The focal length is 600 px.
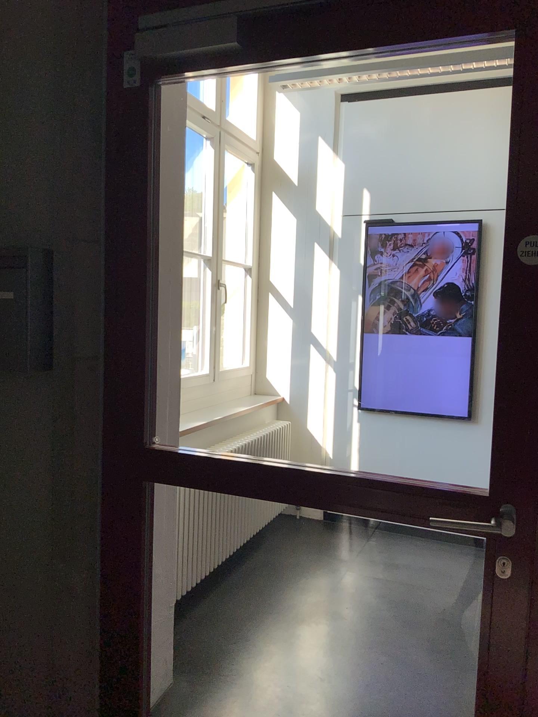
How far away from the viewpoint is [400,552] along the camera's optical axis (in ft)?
12.2

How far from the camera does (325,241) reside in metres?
4.13

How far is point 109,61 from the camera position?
156 centimetres

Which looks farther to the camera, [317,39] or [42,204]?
[42,204]

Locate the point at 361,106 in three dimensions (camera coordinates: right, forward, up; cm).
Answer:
(61, 398, 166)

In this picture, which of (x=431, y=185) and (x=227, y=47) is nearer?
(x=227, y=47)

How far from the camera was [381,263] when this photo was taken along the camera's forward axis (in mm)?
3979

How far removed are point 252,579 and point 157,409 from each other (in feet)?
5.56

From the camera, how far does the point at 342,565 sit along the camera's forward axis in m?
3.46

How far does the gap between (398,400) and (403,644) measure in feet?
5.41

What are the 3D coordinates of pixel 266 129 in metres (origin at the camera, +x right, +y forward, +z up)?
(-0.03, 4.19, 1.59)

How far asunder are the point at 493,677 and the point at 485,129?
3297mm

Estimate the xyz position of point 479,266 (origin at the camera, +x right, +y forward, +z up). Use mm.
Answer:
(1305, 3742, 564)

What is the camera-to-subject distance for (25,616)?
173 cm

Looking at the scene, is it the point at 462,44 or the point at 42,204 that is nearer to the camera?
the point at 462,44

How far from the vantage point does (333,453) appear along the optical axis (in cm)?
417

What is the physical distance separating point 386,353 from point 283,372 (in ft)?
2.51

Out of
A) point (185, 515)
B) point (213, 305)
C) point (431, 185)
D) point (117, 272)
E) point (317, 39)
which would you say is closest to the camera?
point (317, 39)

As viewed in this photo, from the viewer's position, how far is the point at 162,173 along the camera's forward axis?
205 centimetres

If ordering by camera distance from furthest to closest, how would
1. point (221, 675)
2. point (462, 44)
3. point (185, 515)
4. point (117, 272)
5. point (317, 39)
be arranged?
1. point (185, 515)
2. point (221, 675)
3. point (117, 272)
4. point (317, 39)
5. point (462, 44)

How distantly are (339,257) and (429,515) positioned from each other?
3.00m

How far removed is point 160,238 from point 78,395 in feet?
2.19

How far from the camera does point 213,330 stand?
4.00 m
